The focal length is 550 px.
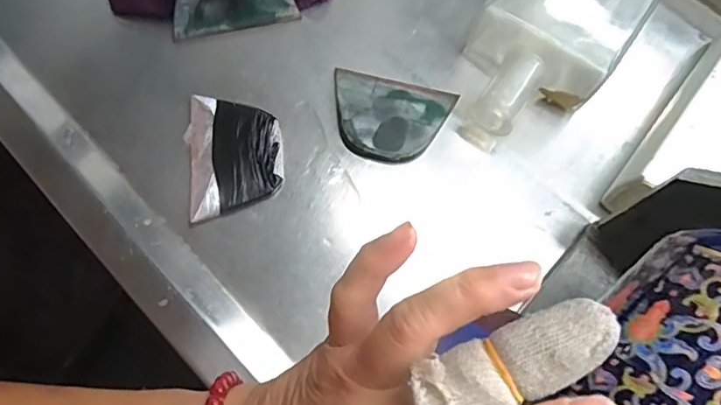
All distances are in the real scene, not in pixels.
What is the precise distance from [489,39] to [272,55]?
0.152m

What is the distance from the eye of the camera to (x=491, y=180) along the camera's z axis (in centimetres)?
37.0

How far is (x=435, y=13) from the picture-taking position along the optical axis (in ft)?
1.351

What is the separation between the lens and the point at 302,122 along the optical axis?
1.208 ft

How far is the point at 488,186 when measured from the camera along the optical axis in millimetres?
369

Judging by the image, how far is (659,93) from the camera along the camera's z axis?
399 millimetres

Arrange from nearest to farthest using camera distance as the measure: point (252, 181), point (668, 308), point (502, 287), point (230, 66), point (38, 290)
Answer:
point (502, 287) → point (668, 308) → point (252, 181) → point (230, 66) → point (38, 290)

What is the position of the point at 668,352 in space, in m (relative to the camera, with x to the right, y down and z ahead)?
(0.109, 0.053, 0.208)

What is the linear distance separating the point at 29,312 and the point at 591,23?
0.912 meters

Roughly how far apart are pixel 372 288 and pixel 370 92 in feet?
0.652

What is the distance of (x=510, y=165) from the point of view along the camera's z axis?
374mm

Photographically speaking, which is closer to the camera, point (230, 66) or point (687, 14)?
point (230, 66)

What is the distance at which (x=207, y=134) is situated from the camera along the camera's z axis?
0.352m

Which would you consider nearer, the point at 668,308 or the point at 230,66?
the point at 668,308

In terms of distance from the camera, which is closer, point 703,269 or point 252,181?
point 703,269

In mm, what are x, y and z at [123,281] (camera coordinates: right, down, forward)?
(-142, 47, 317)

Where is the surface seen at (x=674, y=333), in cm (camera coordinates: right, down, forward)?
(11.3, 4.7, 21.1)

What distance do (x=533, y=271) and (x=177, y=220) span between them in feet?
0.751

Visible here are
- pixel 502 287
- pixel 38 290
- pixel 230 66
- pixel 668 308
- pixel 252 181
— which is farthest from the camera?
pixel 38 290

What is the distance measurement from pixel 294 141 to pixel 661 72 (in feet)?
0.875

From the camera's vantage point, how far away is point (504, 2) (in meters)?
0.358

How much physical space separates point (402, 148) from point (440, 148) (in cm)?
2.9

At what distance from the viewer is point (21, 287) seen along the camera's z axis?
0.863 meters
